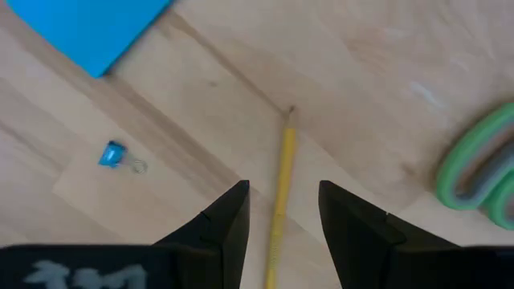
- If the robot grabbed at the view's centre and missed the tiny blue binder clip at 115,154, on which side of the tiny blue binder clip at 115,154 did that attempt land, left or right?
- Right.
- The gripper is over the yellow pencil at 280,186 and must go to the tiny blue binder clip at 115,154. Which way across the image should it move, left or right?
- Left.
